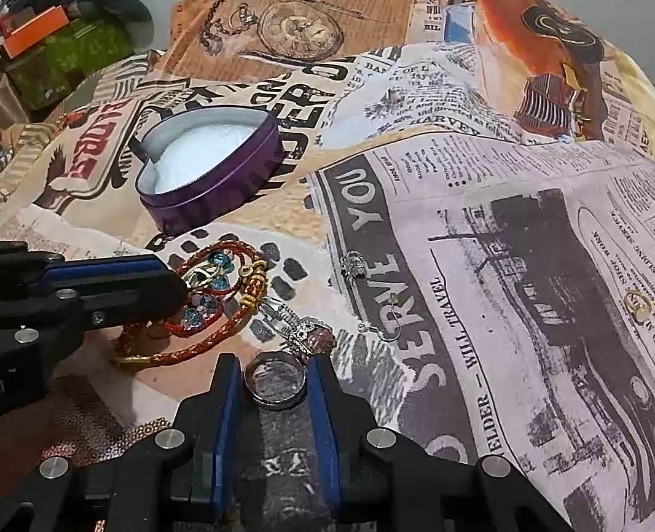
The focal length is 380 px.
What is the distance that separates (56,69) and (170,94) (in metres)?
1.30

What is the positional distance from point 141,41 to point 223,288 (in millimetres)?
1839

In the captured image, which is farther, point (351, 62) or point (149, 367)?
point (351, 62)

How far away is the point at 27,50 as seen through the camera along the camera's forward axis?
976mm

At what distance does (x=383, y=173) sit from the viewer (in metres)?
0.19

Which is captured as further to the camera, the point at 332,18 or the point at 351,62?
the point at 332,18

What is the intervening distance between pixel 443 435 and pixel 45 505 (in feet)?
0.35

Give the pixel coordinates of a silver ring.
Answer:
(276, 378)

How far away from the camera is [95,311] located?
105 millimetres

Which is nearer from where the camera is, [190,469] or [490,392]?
[190,469]

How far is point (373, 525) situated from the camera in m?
0.09

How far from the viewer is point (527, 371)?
0.13m

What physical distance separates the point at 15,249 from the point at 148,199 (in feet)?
0.32

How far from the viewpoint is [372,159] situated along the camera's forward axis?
0.20 m

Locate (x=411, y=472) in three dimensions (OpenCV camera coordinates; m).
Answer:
(0.019, 0.042, 0.068)

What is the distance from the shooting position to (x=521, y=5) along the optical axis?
480 mm

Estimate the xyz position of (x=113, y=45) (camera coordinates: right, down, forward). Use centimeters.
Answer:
(-91.5, -101.4, 129.4)

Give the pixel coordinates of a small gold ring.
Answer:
(639, 304)

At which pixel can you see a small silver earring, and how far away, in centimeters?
(351, 264), 16.2 centimeters

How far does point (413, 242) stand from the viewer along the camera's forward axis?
0.17 metres
